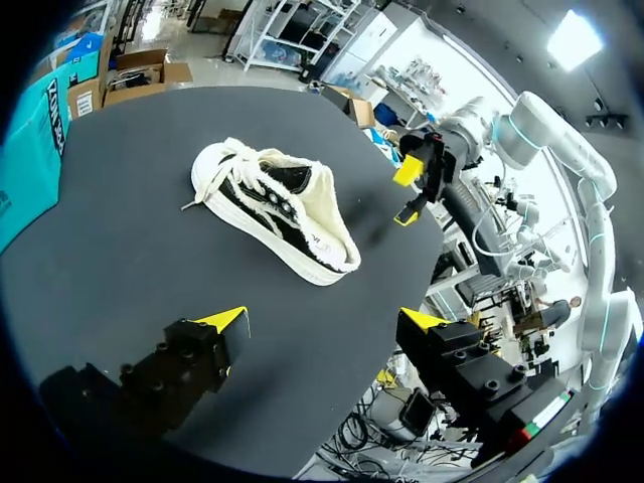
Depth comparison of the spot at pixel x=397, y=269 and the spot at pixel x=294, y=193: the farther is the spot at pixel x=397, y=269.
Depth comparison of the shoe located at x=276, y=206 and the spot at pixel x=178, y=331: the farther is the shoe located at x=276, y=206.
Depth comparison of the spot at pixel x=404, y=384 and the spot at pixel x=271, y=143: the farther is the spot at pixel x=404, y=384.
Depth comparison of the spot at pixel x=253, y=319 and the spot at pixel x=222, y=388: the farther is the spot at pixel x=253, y=319.
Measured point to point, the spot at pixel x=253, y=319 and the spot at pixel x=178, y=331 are 16.6 centimetres apart.
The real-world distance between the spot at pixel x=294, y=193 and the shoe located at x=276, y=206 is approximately 2.5 centimetres.
